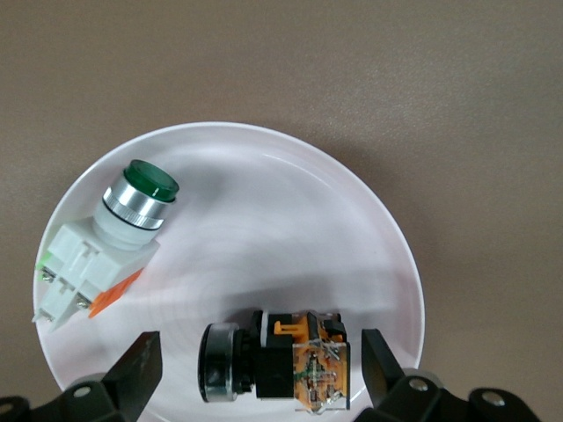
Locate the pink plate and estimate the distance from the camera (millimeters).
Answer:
[282,220], 161 millimeters

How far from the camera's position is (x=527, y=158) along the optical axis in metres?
0.150

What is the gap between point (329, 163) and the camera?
0.145m

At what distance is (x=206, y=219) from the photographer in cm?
16.4

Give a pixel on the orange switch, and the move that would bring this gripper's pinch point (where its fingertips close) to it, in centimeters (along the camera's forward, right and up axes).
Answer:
[276, 366], offset (-1.5, 0.8, -0.8)

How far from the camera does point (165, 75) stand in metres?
0.156

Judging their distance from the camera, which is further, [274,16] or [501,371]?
[501,371]

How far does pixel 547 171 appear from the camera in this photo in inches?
5.91

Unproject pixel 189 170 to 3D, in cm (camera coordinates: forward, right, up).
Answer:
(15.7, -4.3, 1.9)

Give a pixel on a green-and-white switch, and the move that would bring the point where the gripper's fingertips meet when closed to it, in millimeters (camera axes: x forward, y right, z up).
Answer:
(106, 246), offset (-24, -63, 46)

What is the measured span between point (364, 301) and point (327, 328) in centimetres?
2.2

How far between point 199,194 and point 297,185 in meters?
0.047

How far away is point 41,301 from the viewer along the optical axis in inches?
5.62

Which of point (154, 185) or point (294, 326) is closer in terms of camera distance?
point (154, 185)

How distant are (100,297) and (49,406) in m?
0.045

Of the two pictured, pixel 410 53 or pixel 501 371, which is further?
pixel 501 371

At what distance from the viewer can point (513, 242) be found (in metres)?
0.157

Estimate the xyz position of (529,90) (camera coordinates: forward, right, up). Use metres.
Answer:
(0.144, 0.105, 0.052)

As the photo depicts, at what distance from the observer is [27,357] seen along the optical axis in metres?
0.191
